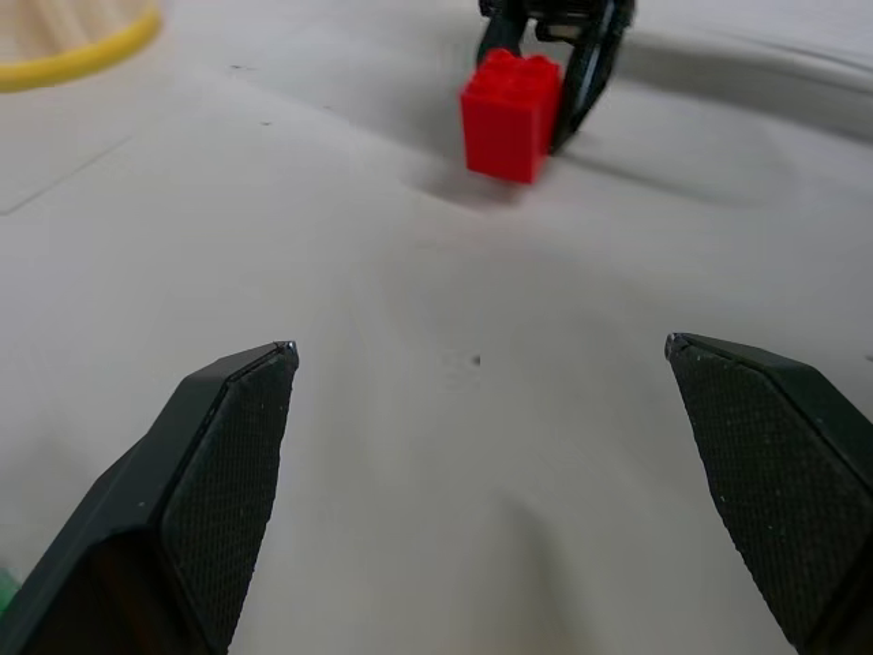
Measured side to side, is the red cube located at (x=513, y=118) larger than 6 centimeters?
No.
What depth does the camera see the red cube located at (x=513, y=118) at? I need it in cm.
~20.4 centimeters.
